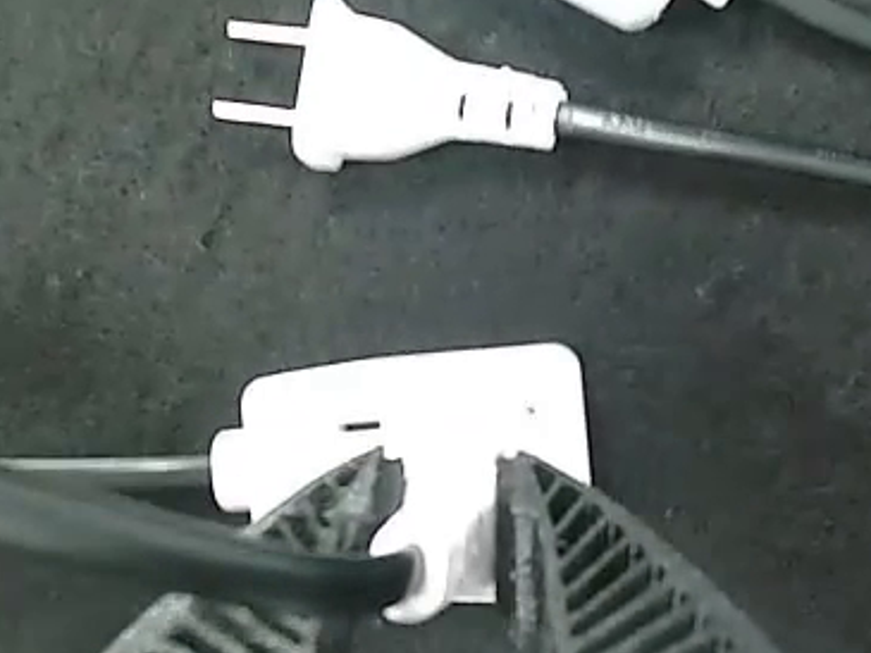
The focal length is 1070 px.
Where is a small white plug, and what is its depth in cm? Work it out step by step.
Position in the image: (380, 94)
Endpoints: (361, 161), (411, 32)
Size in pixels = sqrt((411 - 361)^2 + (161 - 32)^2) = 138 px
True size: about 2.0 cm
Distance = focal length * true size / size in pixels = 1070 * 2.0 / 138 = 15.5 cm
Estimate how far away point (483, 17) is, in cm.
16.3
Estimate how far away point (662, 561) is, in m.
0.108
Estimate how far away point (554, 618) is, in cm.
10.3
